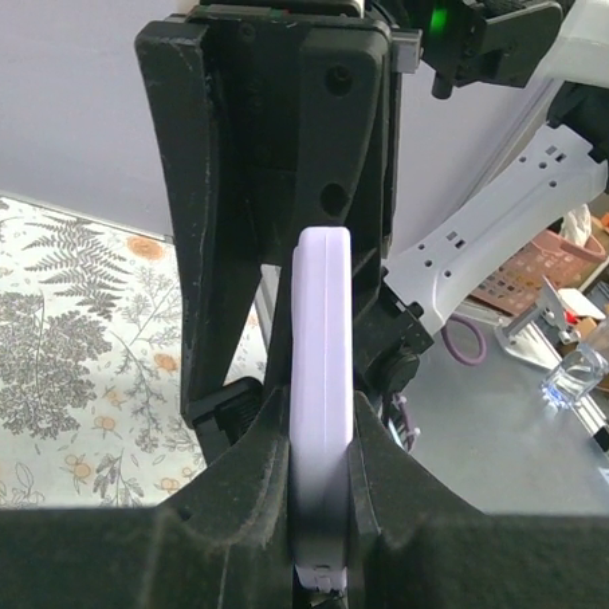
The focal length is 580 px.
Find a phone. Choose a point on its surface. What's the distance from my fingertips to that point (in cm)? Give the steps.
Where the fingertips would meet: at (323, 400), depth: about 14.9 cm
Phone: at (321, 336), depth: about 11.3 cm
Ahead = object depth - fingertip depth = 11.3 - 14.9 = -3.6 cm
Right of the fingertips: about 0.0 cm
Down from the fingertips: about -1.7 cm
Distance = sqrt(ahead^2 + right^2 + down^2) = sqrt((-3.6)^2 + 0.0^2 + (-1.7)^2) = 4.0 cm
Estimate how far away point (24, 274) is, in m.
0.514
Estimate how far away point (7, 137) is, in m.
0.616
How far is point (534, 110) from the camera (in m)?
0.761
